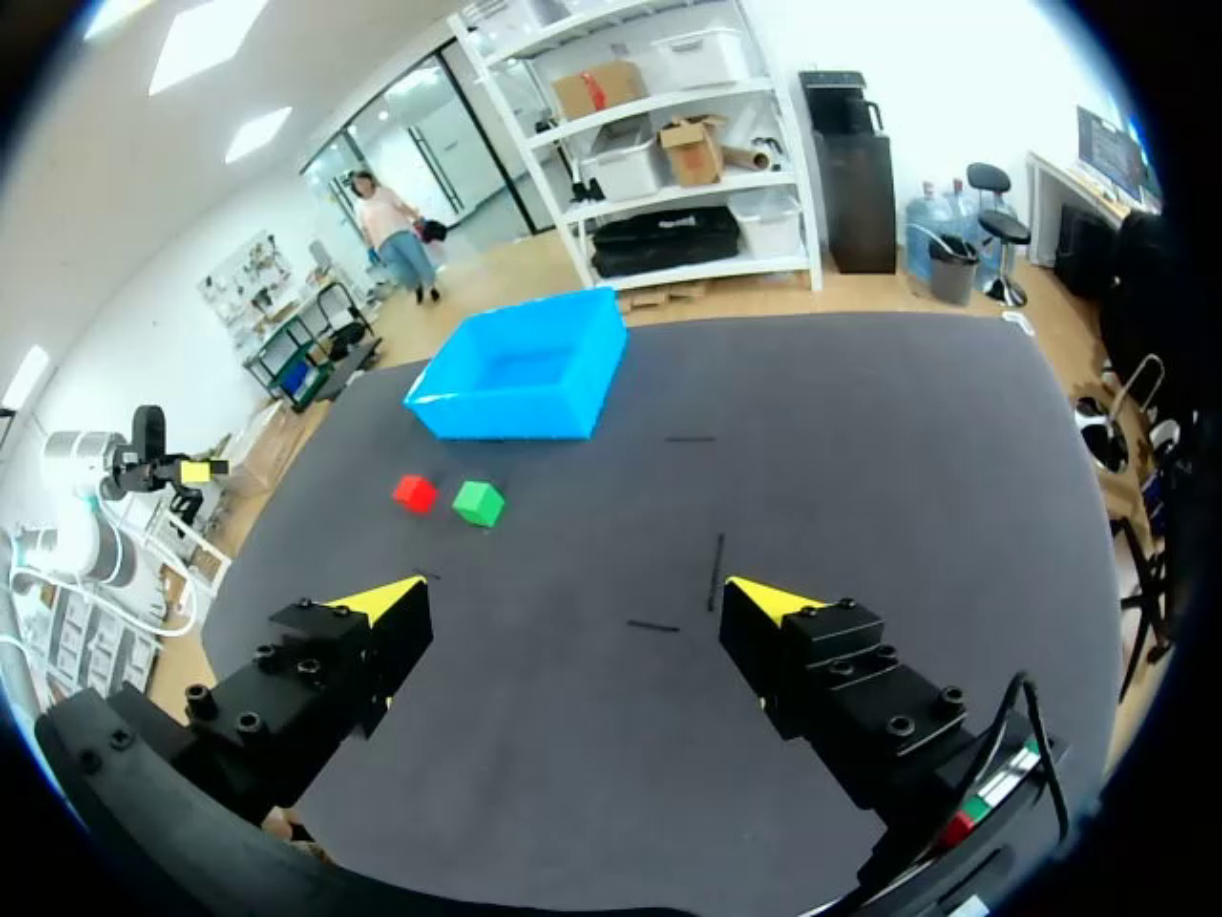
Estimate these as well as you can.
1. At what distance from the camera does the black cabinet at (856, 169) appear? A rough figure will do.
110 cm
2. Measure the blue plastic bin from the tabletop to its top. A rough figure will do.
7 cm
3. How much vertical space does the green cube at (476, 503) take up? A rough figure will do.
3 cm
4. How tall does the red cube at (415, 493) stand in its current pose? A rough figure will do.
3 cm
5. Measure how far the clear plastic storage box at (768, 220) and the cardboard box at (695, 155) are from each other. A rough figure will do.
43 cm
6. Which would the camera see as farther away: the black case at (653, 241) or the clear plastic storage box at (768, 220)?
the black case
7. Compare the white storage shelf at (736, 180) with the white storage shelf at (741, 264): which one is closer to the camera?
the white storage shelf at (736, 180)
